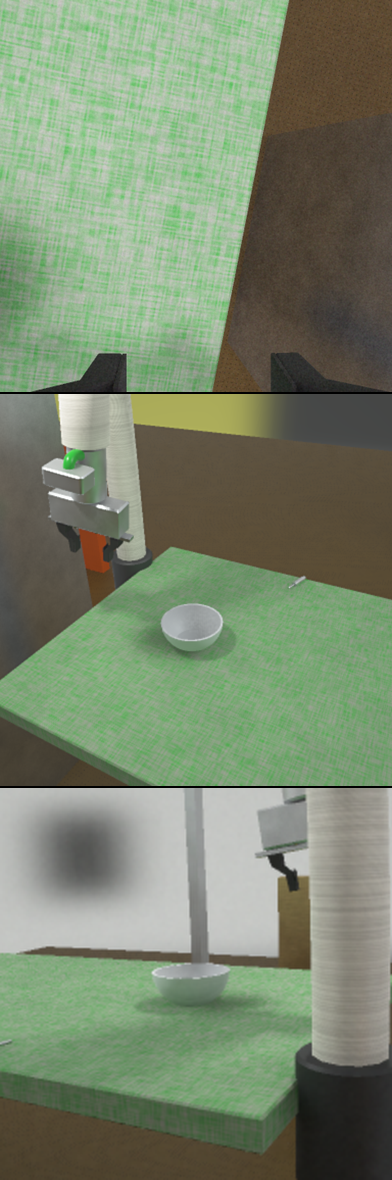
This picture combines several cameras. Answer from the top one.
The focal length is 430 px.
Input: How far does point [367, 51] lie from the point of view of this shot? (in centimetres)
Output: 116.2 cm
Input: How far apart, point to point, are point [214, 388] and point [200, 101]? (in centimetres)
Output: 102.5 cm
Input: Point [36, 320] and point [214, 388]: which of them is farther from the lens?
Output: point [214, 388]
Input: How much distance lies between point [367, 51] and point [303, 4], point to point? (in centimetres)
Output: 21.5 cm
